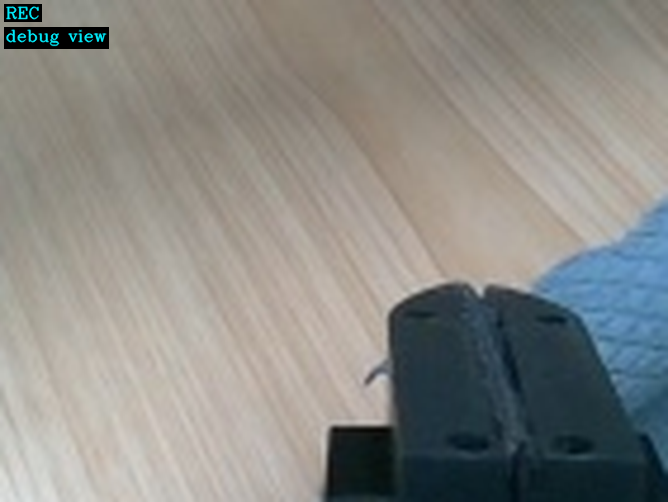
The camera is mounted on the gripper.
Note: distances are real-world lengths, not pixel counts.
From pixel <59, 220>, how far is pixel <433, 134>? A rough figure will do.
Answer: 65 millimeters
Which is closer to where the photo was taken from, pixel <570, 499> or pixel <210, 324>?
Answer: pixel <570, 499>
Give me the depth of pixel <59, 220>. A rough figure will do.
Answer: 174 millimeters
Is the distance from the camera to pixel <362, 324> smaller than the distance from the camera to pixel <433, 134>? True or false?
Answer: true
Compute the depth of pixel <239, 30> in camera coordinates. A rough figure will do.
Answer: 203 millimeters
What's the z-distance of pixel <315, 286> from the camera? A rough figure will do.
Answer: 163 millimeters
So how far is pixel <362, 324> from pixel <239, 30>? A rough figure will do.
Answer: 73 millimeters
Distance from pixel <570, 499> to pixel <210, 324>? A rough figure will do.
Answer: 94 millimeters
